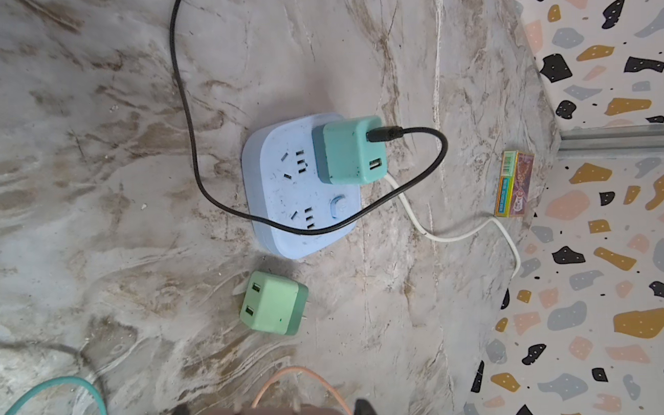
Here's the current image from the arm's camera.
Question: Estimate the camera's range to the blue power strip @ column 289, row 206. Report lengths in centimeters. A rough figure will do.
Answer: roughly 25 cm

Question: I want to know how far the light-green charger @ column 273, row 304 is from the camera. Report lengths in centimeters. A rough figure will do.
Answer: roughly 26 cm

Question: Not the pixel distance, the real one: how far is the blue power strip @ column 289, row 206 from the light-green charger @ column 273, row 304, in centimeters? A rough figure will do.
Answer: roughly 7 cm

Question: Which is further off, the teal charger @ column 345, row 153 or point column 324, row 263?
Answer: point column 324, row 263

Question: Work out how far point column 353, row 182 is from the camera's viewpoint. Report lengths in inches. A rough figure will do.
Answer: roughly 10 in

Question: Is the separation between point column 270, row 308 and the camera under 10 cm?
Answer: no

